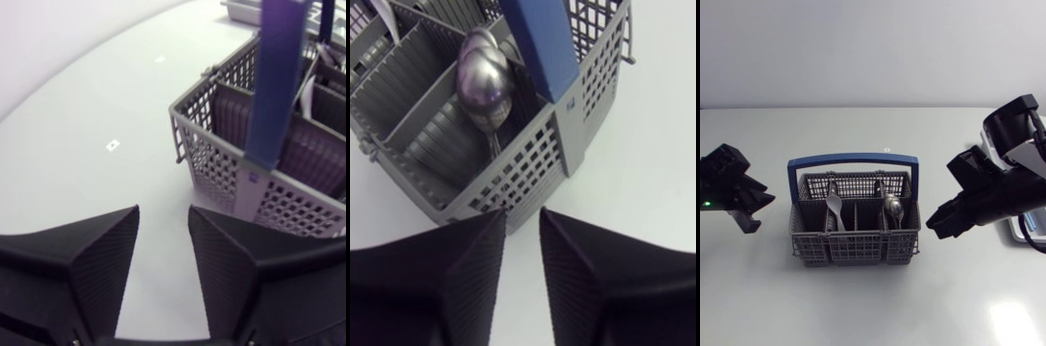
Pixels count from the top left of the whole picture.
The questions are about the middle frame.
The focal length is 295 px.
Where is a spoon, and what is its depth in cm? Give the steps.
Pixel: (484, 83)
Edge pixels: (460, 100), (511, 100)
Span in the image = 511 - 460 = 51 px
True span ~ 2.5 cm
Distance from the camera = focal length * true span / span in the image = 295 * 2.5 / 51 = 14.5 cm
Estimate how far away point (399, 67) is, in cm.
18.2
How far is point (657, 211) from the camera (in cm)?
20.1
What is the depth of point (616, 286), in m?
0.039
